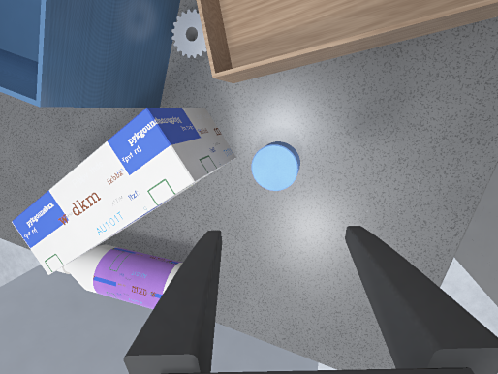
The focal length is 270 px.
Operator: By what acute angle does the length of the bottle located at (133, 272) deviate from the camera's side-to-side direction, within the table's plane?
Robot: Roughly 4°
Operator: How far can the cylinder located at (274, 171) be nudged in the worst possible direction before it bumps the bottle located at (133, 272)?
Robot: Roughly 11.8 centimeters
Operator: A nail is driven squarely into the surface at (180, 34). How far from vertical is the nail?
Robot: Roughly 1°
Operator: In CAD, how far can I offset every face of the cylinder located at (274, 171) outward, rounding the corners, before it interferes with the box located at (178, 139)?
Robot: Roughly 2.1 centimeters
